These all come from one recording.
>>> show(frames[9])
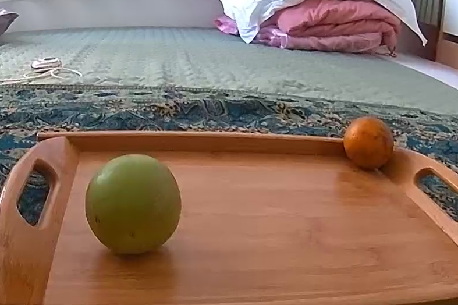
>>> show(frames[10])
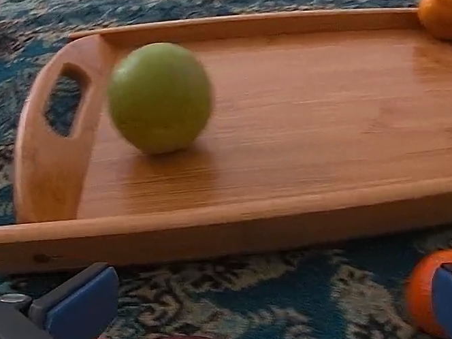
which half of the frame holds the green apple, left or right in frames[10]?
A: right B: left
B
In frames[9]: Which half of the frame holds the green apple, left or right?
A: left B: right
A
